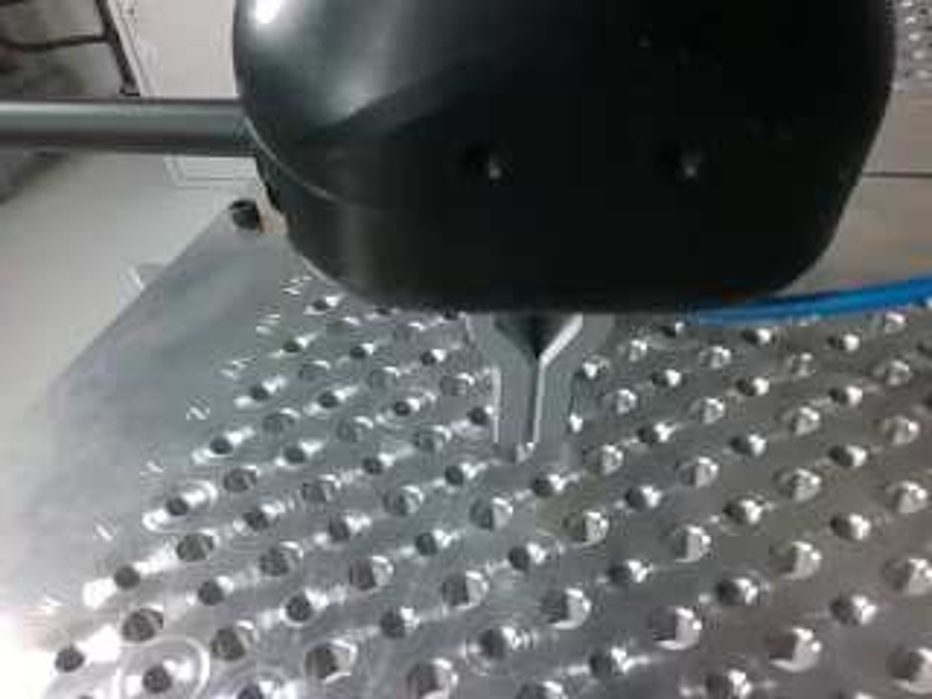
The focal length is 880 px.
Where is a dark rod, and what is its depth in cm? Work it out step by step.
Pixel: (170, 126)
Endpoints: (43, 103), (43, 149)
Size in pixels = 149 - 103 = 46 px
Real size ≈ 2.5 cm
Depth = focal length · real size / size in pixels = 880 · 2.5 / 46 = 47.8 cm
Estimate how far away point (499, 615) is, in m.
0.169
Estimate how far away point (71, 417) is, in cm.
23.3
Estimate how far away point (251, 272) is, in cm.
28.0
